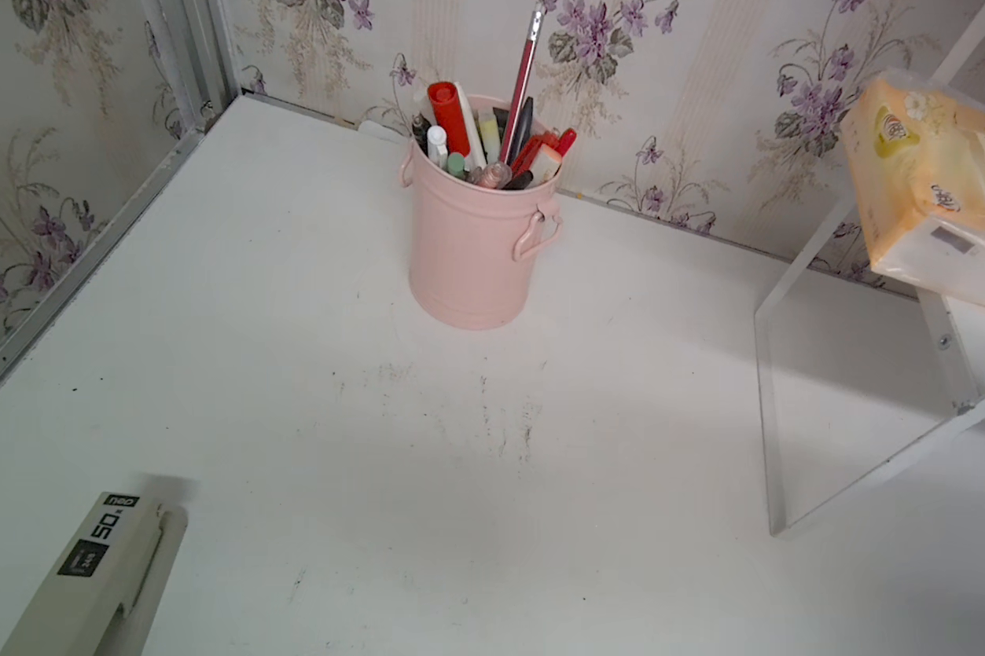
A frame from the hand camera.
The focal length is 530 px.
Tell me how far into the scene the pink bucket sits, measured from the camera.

about 33.6 cm

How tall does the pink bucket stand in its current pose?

about 10.6 cm

